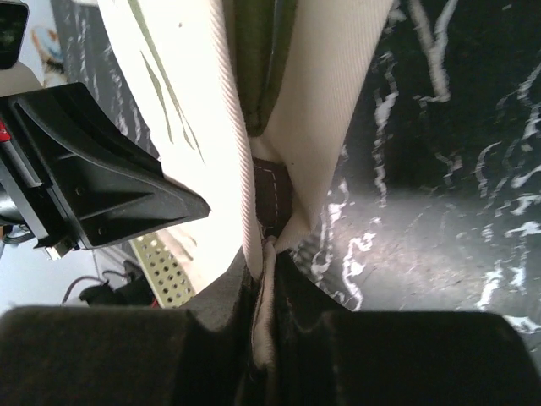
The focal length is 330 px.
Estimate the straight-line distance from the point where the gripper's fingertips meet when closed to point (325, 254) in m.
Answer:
0.224

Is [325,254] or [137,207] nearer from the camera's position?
[137,207]

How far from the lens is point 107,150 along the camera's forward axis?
0.668 ft

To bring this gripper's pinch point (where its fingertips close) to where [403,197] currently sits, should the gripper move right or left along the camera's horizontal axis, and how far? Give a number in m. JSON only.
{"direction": "right", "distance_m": 0.117}

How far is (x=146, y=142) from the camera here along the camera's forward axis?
1.807ft

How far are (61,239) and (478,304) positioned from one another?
311 millimetres

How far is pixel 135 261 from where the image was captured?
0.723 metres

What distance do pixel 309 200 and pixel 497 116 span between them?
7.27 inches

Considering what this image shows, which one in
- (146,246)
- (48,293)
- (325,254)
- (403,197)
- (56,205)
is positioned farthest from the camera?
(48,293)

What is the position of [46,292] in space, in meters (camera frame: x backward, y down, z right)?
(-0.846, 0.221, -0.579)

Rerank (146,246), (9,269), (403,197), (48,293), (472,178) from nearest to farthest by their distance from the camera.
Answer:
(472,178), (403,197), (146,246), (9,269), (48,293)

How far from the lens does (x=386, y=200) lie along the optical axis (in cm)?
29.7

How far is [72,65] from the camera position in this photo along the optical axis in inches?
26.38

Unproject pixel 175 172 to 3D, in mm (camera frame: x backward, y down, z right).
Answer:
(-188, -20, -54)

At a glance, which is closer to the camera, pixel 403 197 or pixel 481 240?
pixel 481 240

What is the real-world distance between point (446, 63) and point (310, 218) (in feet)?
0.627

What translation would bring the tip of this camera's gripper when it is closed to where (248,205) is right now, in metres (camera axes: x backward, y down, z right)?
(0.050, -0.020, -0.004)

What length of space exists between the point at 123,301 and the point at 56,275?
34.4 cm

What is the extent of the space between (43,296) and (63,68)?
1.856ft

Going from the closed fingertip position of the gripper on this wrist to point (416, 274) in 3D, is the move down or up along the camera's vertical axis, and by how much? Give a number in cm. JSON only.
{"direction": "down", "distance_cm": 4.1}

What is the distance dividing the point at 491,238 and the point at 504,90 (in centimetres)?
10.6

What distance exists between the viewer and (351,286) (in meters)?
0.351

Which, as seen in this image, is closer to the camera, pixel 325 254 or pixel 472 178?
pixel 472 178

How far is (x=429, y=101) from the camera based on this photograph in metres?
0.251

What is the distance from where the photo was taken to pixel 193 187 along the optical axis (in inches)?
7.78

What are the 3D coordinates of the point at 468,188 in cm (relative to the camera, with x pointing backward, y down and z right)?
(-24.9, -1.4, 15.0)

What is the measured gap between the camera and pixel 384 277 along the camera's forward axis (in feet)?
1.053
